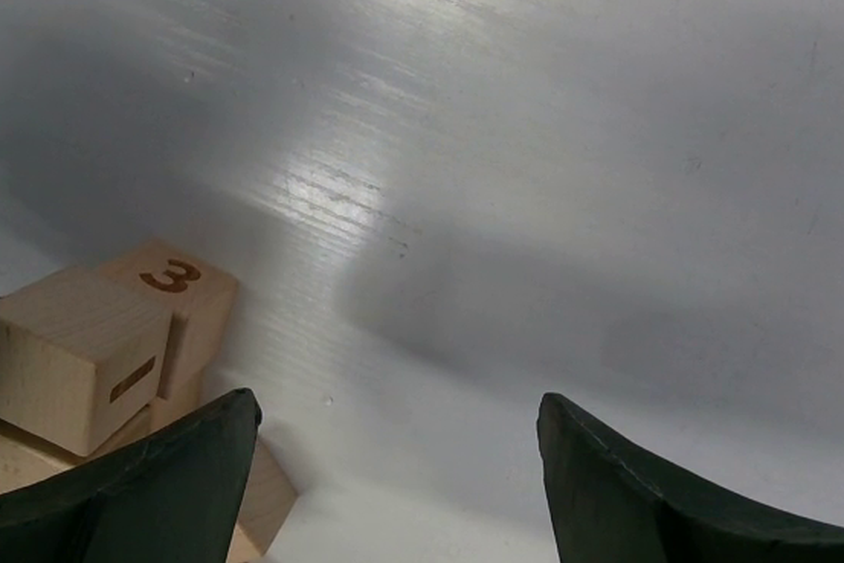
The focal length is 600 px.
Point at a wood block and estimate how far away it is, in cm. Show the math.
Position in the image: (74, 345)
Opposite edges: (29, 432), (103, 279)
Apparent size = sqrt((103 - 29)^2 + (432 - 279)^2) = 170 px
Real size ≈ 4.1 cm
Distance from the camera = focal length * real size / apparent size = 600 * 4.1 / 170 = 14.5 cm
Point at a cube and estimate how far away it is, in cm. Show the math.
Position in the image: (199, 292)
Opposite edges: (150, 241), (210, 361)
Apparent size = sqrt((210 - 150)^2 + (361 - 241)^2) = 134 px
Real size ≈ 4.0 cm
Distance from the camera = focal length * real size / apparent size = 600 * 4.0 / 134 = 17.9 cm
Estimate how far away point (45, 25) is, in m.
0.160
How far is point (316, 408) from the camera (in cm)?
19.7
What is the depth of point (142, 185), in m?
0.175
